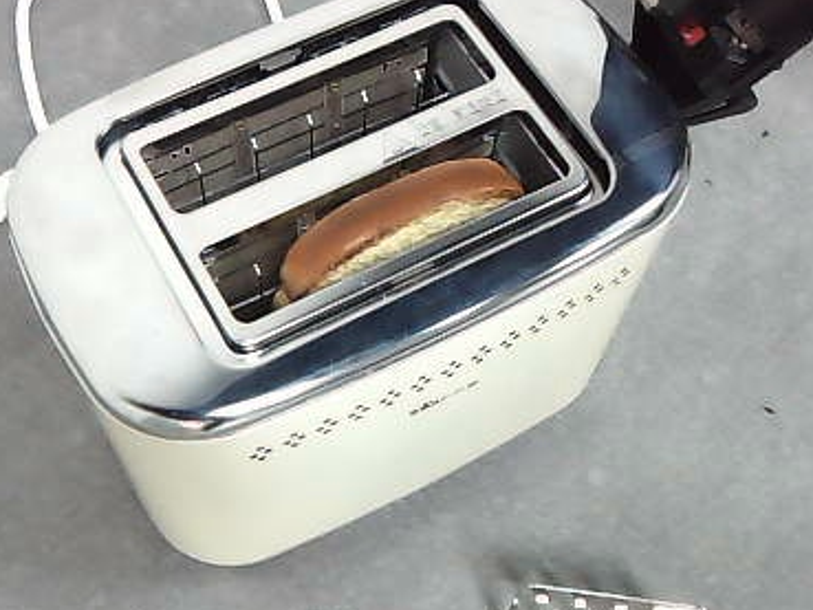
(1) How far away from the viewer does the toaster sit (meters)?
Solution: 0.347
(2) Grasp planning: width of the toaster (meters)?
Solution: 0.248
